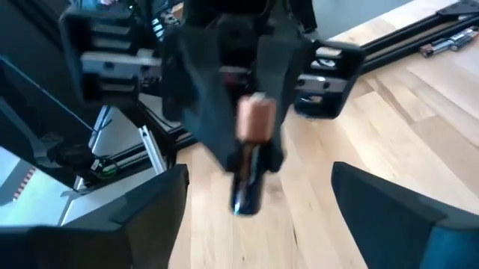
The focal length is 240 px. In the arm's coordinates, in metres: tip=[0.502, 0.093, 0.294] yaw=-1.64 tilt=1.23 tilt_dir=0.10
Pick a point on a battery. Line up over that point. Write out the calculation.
Battery: at (253, 149)
Spot straight below the gripper: (262, 175)
Offset right in the image ≈ 0.003 m
Offset up in the image ≈ -0.002 m
Image right, in the arm's axes = (cos(yaw), sin(yaw)) = (cos(-1.64), sin(-1.64)) = (-0.069, -0.998)
Image up, in the arm's axes = (-sin(yaw), cos(yaw)) = (0.998, -0.069)
Move = offset right * image right + offset up * image up = 0.003 * (-0.069, -0.998) + (-0.002) * (0.998, -0.069) = (-0.002, -0.003) m
Goal = tip + move = (0.502, 0.093) + (-0.002, -0.003) = (0.500, 0.090) m
Length of the move = sqrt((-0.002)^2 + (-0.003)^2) = 0.004 m
Already lined up (within 0.02 m)? 0.004 < 0.02, so yes
